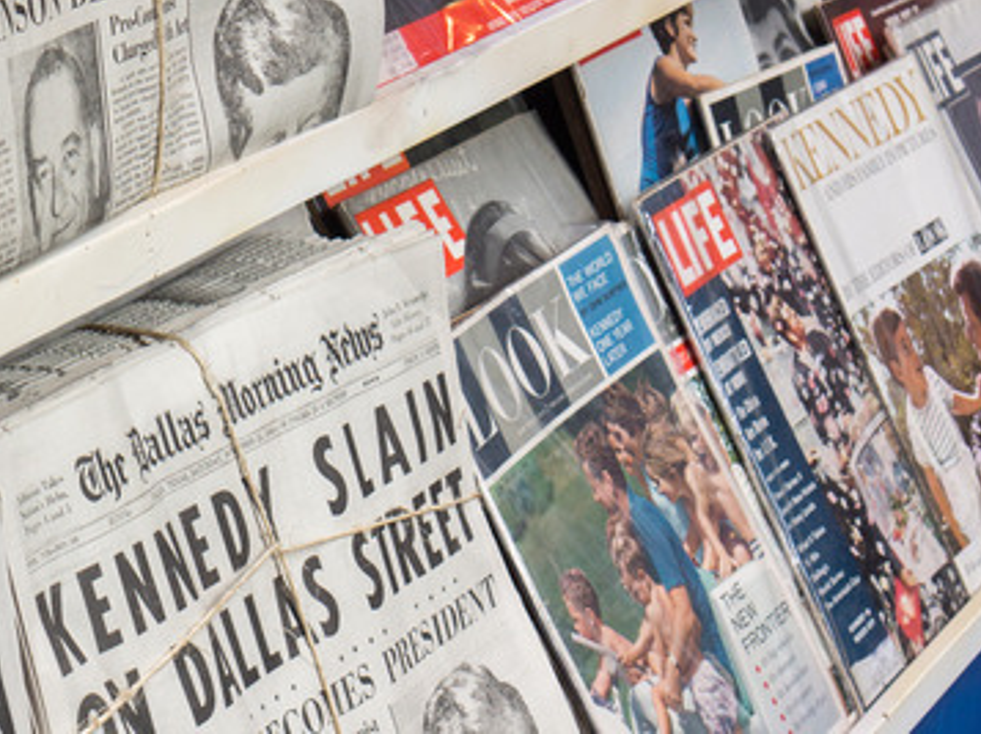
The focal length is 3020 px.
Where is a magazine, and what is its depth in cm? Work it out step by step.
Location: (814, 416)
Edge pixels: (693, 169), (924, 641)
Span in the image = √((924 - 693)² + (641 - 169)²) = 525 px
Physical span ≈ 34.0 cm
Distance from the camera = focal length × physical span / span in the image = 3020 × 34.0 / 525 = 195.6 cm
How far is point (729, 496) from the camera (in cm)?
186.3
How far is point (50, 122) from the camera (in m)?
1.398
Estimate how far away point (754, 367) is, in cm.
193.8
